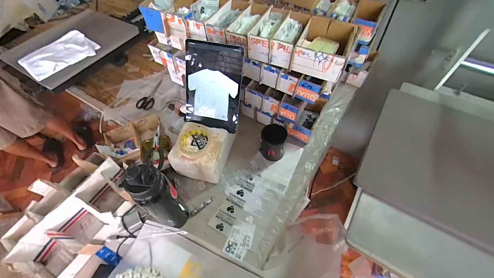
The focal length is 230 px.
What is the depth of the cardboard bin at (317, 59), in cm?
61.7
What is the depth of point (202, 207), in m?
0.658
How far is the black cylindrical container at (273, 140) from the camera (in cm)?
71.7
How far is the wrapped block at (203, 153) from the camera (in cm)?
68.9
